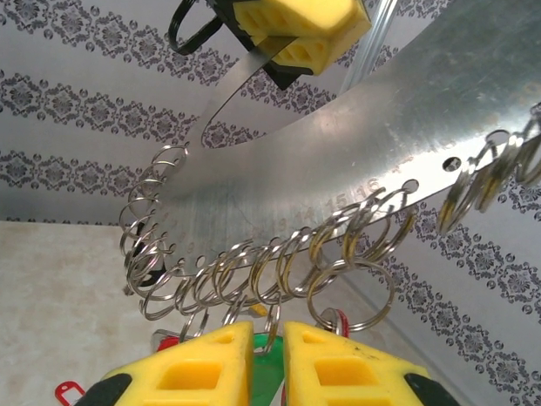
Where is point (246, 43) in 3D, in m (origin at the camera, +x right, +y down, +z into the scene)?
(-0.013, -0.088, 0.189)

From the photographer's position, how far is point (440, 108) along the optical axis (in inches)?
3.33

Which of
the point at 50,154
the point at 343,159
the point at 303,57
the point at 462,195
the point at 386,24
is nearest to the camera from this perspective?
the point at 462,195

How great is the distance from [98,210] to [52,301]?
0.285 meters

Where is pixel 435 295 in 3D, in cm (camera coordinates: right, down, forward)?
(31.8, 17.9, 65.6)

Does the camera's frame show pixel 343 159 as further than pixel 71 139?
No

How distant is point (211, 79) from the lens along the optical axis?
27.47 inches

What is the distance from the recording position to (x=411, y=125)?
0.087 metres

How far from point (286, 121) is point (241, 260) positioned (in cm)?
76.4

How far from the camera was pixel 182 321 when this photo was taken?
0.508m

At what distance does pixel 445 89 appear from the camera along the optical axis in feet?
0.283

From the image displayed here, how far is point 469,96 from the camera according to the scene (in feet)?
0.266

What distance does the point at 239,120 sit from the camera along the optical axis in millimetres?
771

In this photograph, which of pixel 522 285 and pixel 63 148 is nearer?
pixel 522 285

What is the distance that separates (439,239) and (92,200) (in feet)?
2.286

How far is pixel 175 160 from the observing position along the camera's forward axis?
157 millimetres

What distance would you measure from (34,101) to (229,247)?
63.1cm

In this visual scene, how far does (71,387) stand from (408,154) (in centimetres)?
43.2

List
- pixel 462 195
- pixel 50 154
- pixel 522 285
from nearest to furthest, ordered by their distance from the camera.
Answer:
pixel 462 195 < pixel 522 285 < pixel 50 154

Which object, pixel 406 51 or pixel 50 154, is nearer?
pixel 406 51

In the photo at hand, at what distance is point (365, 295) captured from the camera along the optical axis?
76.7 cm

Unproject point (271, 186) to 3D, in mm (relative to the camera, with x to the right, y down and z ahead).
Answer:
(0, -5, 108)

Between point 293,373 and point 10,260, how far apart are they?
587mm
